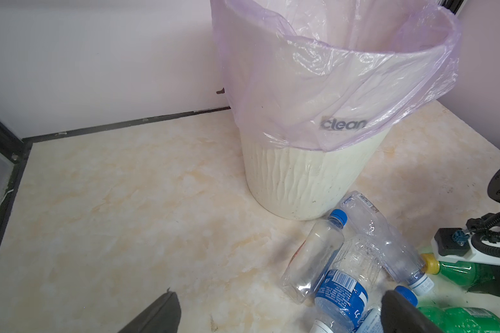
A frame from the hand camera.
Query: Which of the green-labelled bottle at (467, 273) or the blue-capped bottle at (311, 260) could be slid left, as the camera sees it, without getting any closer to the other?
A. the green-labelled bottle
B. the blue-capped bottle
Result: B. the blue-capped bottle
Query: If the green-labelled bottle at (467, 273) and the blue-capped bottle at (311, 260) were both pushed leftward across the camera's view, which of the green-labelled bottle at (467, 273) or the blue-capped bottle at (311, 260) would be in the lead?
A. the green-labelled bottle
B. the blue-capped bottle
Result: B. the blue-capped bottle
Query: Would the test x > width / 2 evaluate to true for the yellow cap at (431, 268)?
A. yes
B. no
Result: A. yes
